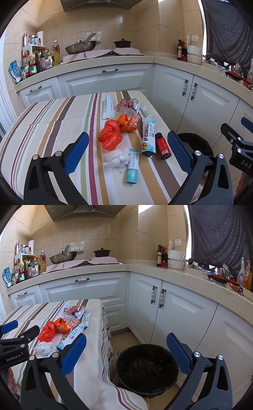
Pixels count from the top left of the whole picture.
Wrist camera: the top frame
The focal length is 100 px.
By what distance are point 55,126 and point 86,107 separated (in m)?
0.155

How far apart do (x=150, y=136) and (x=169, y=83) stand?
624 mm

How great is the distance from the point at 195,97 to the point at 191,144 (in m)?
0.297

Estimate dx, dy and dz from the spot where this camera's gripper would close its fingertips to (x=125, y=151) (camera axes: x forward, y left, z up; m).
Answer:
(0.055, 0.004, -0.058)

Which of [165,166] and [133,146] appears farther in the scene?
[133,146]

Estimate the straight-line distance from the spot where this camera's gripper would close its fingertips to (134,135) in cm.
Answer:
13.4

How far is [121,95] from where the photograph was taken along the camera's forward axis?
18.47 inches

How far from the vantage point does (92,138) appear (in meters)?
0.239

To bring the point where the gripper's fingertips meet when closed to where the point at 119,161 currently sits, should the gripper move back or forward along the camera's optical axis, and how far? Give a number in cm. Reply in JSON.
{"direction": "forward", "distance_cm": 3.1}

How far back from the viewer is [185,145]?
0.073m

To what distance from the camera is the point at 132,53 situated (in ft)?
2.505

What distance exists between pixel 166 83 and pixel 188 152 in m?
0.764

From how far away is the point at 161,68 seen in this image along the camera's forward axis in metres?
0.743

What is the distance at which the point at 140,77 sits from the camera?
2.659 ft

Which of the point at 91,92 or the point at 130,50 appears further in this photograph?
the point at 130,50

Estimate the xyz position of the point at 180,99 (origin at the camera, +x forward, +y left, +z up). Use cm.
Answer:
(64.8, -39.2, 4.7)

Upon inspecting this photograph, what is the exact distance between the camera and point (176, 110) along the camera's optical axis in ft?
2.325

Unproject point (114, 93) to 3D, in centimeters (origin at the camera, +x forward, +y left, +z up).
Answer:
(49.5, 7.0, 6.3)

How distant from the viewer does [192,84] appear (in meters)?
0.513

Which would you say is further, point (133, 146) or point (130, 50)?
point (130, 50)

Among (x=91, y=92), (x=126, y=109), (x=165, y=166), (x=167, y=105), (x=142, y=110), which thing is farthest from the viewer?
(x=167, y=105)

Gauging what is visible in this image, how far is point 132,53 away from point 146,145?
77.1cm

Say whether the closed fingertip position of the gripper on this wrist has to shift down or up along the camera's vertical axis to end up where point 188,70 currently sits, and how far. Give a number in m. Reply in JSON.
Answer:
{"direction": "up", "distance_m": 0.262}

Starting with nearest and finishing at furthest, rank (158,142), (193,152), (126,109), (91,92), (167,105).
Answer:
(193,152)
(158,142)
(126,109)
(91,92)
(167,105)

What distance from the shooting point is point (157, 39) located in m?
0.781

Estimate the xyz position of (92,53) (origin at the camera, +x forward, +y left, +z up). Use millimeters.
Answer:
(638, 275, 412)

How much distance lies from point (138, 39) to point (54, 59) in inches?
40.46
